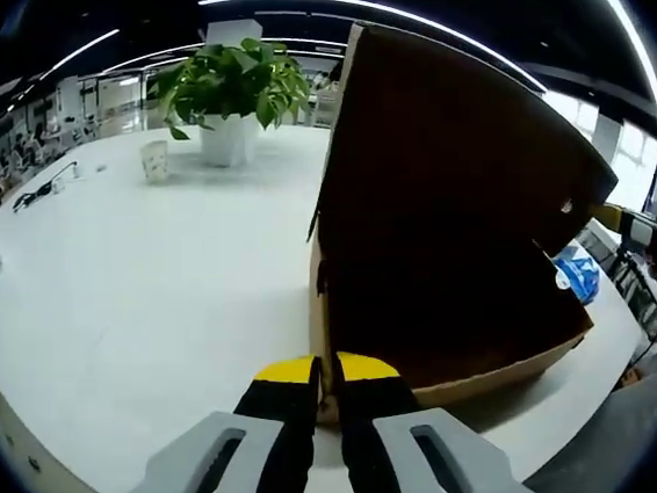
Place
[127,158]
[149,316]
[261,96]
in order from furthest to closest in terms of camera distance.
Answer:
1. [127,158]
2. [261,96]
3. [149,316]

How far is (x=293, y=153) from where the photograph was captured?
63.6cm

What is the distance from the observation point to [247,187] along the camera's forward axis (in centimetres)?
43.9

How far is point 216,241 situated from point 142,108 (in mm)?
6381

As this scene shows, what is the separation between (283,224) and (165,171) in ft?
1.064

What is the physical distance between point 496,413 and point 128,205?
621 millimetres

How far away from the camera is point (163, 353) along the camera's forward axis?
0.169 meters

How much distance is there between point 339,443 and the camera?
0.458ft

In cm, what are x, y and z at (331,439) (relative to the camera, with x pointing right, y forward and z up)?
(0.2, 14.2, -14.4)

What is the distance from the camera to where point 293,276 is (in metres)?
0.274

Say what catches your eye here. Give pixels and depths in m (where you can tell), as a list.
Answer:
- potted plant (230,92): 0.370 m
- brown cardboard shoe box (459,237)
- small cup (153,159): 0.393 m

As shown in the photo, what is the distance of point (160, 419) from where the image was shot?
0.122 metres

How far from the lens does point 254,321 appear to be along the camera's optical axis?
0.717ft

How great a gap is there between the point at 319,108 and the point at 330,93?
0.241 metres

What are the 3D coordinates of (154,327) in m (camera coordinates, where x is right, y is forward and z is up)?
(-0.170, 0.187, -0.080)

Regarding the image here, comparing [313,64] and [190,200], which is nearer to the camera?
[190,200]

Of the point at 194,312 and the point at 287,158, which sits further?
the point at 287,158

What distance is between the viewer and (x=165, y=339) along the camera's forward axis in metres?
0.181
